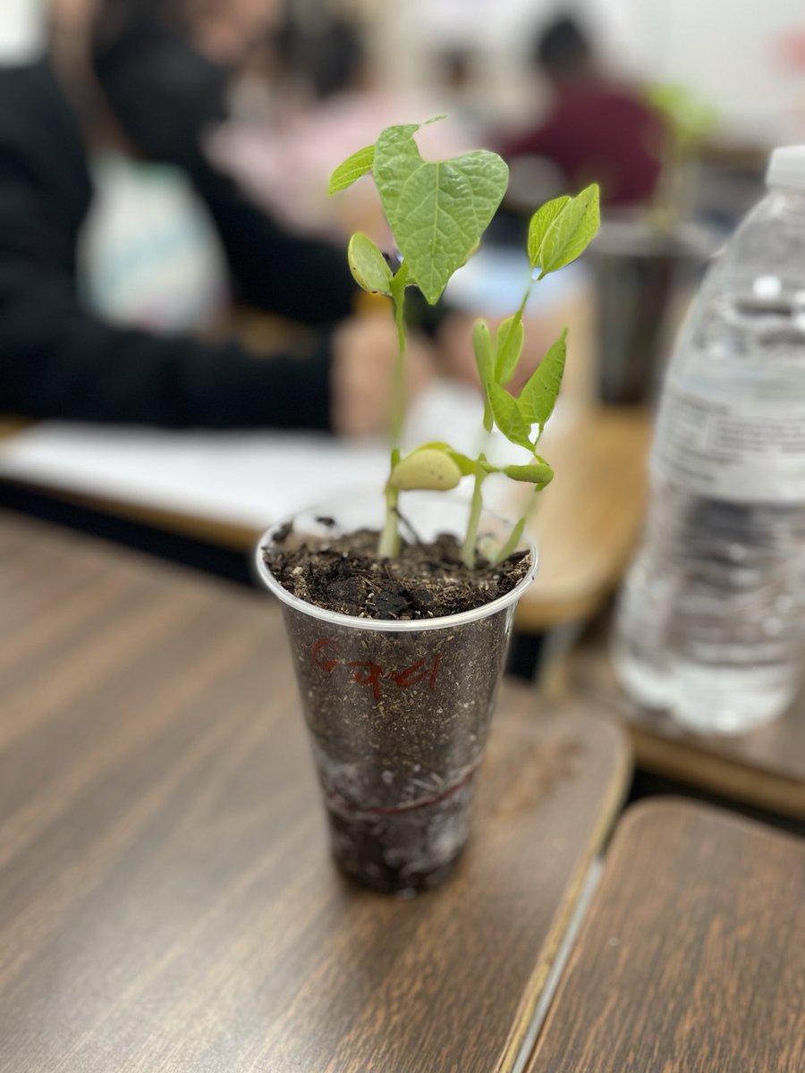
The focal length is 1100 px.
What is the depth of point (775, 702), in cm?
54.0
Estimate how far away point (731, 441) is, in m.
0.439
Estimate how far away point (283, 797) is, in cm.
45.3
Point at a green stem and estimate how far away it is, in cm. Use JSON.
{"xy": [395, 418], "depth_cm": 37.3}
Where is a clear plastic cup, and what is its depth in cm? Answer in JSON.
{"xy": [398, 705], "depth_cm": 35.6}
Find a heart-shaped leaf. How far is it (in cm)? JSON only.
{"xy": [436, 205], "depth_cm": 31.5}
